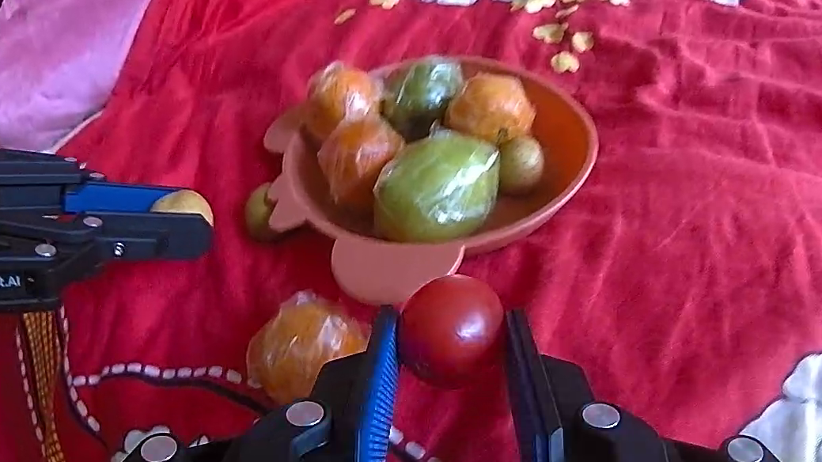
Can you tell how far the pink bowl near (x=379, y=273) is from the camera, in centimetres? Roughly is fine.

16 cm

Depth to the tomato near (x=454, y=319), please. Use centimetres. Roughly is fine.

11 cm

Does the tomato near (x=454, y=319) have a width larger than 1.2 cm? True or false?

true

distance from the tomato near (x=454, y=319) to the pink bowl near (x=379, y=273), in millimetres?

58 mm

